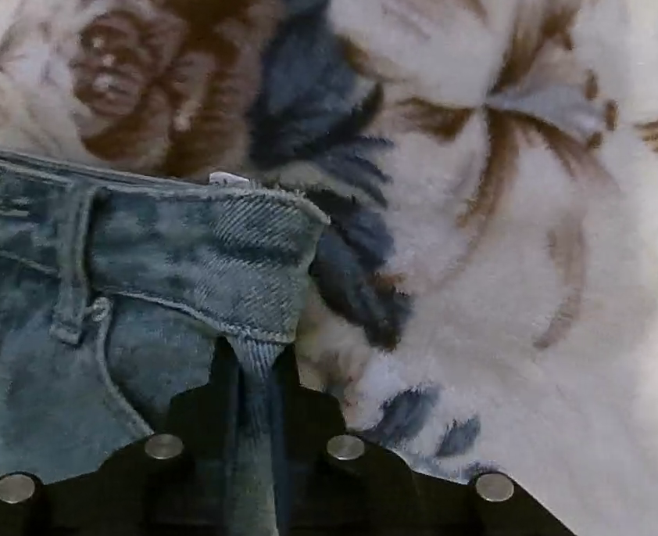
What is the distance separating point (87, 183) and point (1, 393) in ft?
0.30

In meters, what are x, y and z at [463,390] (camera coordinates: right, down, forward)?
(0.042, 0.037, 0.139)

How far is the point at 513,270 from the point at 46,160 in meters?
0.15

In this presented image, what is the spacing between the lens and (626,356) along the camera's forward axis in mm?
135

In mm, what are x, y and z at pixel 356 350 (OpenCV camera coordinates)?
(9, 25, 141)

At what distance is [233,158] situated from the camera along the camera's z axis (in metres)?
0.14

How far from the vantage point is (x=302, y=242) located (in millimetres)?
125

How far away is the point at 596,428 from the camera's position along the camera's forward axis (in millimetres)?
140

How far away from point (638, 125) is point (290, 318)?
120 millimetres

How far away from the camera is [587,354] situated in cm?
13.5

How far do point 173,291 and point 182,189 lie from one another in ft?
0.10

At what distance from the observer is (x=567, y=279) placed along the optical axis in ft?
0.43

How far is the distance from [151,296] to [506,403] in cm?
11.4

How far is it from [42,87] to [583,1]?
18.2cm

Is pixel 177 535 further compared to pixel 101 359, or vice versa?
pixel 101 359

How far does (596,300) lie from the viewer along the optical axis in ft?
0.43

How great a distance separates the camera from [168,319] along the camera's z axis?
0.14 metres

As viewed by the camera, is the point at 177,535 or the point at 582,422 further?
the point at 582,422

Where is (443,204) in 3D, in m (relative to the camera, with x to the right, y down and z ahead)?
(0.032, -0.017, 0.132)

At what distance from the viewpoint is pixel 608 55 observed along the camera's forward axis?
11.8 centimetres
